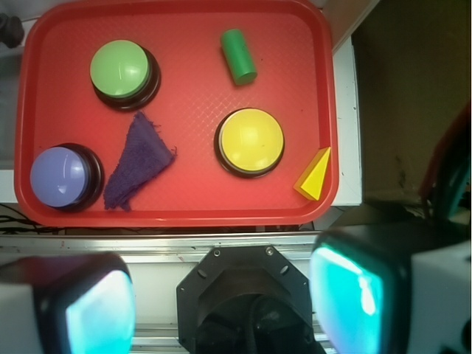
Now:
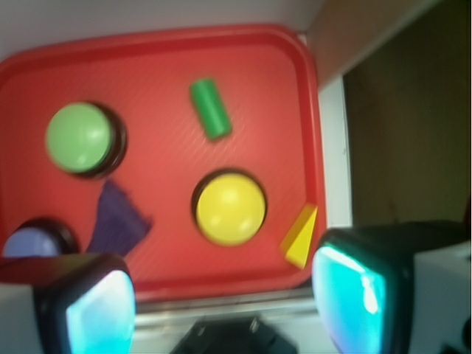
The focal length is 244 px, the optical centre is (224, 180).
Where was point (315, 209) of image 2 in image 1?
[328, 149]
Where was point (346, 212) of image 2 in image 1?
[356, 160]
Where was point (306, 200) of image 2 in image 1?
[319, 146]
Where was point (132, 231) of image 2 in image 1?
[157, 159]
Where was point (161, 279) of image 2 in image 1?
[179, 209]
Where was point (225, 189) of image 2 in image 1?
[248, 120]
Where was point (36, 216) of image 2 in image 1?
[67, 142]
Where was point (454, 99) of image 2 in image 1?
[446, 42]
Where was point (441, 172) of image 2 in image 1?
[441, 107]
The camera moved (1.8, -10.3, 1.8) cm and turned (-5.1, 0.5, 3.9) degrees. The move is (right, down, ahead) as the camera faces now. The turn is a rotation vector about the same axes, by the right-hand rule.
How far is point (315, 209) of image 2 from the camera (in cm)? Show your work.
In image 1: (328, 149)
Lens distortion: small
Without the rotation = (328, 149) rotated by (5.1, -0.5, -3.9) degrees = (324, 120)
Parallax in y = 120 - 209 = -89 px
Pixels from centre = 120 - 180 = -60 px
Depth = (focal length · move down - pixels from centre · move ahead) / parallax = (244 · (-10.3) - (-60) · 1.8) / (-89) = (-2513.2 - (-108)) / (-89) = -2405.2 / (-89) = 27.0 cm
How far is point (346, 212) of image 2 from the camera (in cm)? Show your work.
In image 1: (356, 160)
Lens distortion: small
Without the rotation = (356, 160) rotated by (5.1, -0.5, -3.9) degrees = (353, 129)
Parallax in y = 129 - 212 = -83 px
Pixels from centre = 129 - 180 = -51 px
Depth = (focal length · move down - pixels from centre · move ahead) / parallax = (244 · (-10.3) - (-51) · 1.8) / (-83) = (-2513.2 - (-91.8)) / (-83) = -2421.4 / (-83) = 29.2 cm
